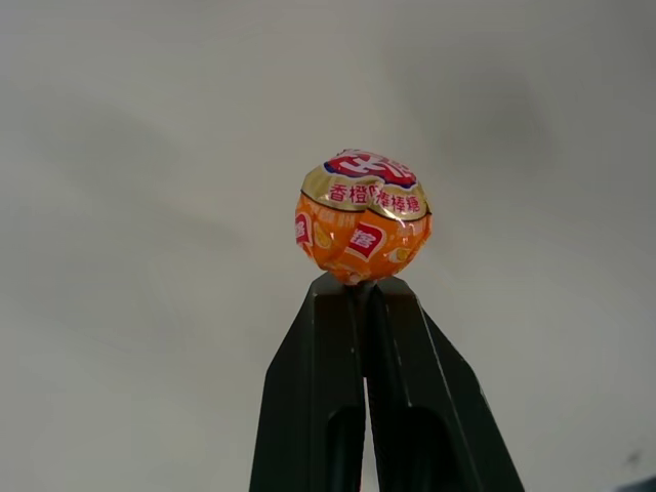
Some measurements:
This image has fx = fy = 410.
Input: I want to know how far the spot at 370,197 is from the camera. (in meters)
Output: 0.078
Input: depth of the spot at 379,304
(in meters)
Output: 0.079
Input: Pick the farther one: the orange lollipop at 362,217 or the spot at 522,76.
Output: spot at 522,76
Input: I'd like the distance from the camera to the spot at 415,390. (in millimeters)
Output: 62
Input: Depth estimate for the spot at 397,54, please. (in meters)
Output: 0.129
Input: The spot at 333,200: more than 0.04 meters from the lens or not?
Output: yes
